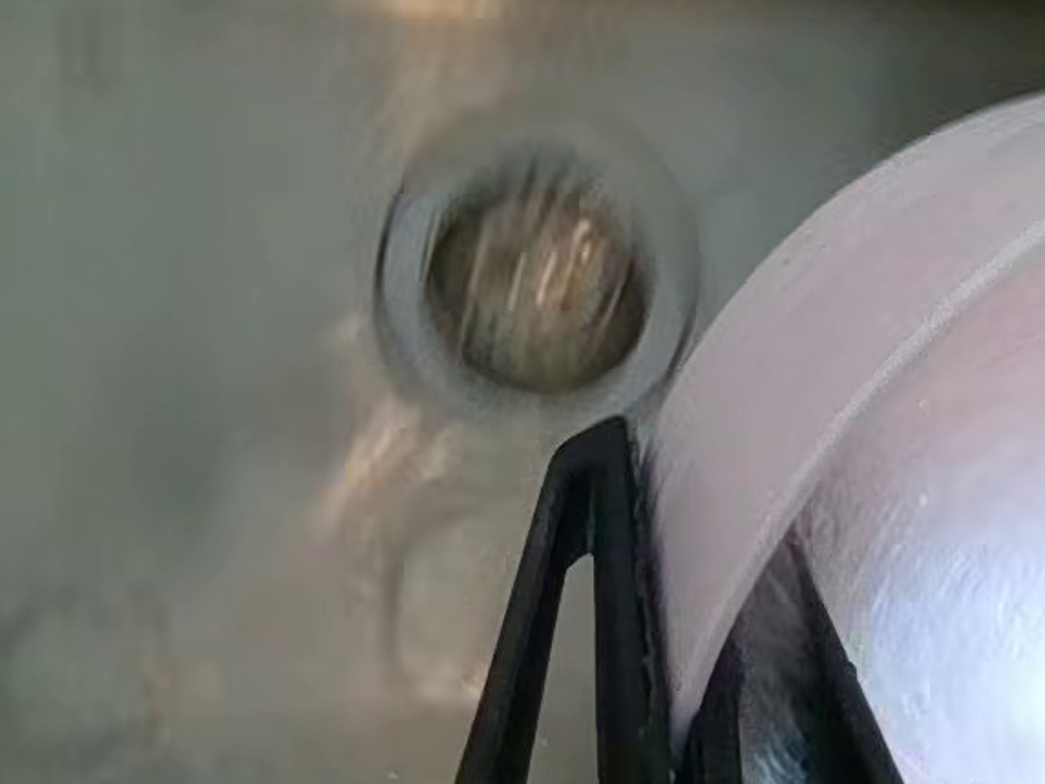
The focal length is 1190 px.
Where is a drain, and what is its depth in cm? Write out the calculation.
Pixel: (534, 284)
Edge pixels: (380, 253), (696, 271)
Span in the image = sqrt((696 - 380)**2 + (271 - 253)**2) = 317 px
Physical span ~ 12.2 cm
Distance from the camera = focal length * physical span / span in the image = 1190 * 12.2 / 317 = 45.8 cm
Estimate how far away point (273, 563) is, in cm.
42.1
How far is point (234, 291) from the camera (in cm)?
41.5
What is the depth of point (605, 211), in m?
0.448
